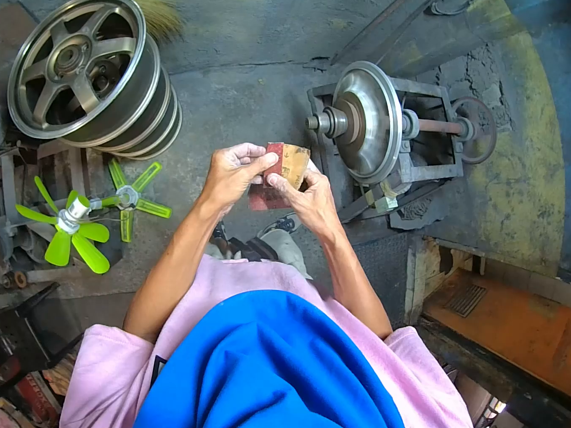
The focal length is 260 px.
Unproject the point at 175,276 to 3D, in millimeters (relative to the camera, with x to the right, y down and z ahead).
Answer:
(-154, 90, 335)

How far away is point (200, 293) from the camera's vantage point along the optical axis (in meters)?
0.358

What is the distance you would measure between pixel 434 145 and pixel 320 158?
680mm

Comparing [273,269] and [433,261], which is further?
[433,261]

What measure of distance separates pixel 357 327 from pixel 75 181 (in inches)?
45.55

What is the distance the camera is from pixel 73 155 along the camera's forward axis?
0.815 metres

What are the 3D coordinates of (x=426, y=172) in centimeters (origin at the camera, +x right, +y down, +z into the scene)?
(53.1, -15.4, 85.1)

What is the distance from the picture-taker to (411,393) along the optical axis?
190 mm

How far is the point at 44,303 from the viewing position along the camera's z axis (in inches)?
43.54

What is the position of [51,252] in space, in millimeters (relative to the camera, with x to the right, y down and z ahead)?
(-645, 107, 491)

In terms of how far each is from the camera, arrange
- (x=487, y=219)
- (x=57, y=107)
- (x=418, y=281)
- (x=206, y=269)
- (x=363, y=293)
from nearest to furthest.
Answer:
(x=363, y=293), (x=206, y=269), (x=57, y=107), (x=487, y=219), (x=418, y=281)

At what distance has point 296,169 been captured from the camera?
413 millimetres

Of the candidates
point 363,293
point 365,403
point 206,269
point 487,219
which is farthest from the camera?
point 487,219

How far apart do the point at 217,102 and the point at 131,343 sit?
126.4 centimetres

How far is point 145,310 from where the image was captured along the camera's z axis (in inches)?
12.23

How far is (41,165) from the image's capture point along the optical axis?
99.5 cm

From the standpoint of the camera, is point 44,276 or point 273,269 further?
point 44,276

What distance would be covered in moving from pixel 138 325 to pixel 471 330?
1687 mm

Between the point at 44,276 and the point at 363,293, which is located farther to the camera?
the point at 44,276

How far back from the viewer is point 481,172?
1026 millimetres

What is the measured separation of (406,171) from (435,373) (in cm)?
70.8

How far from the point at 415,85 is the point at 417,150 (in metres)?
0.647

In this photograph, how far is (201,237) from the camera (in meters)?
0.355
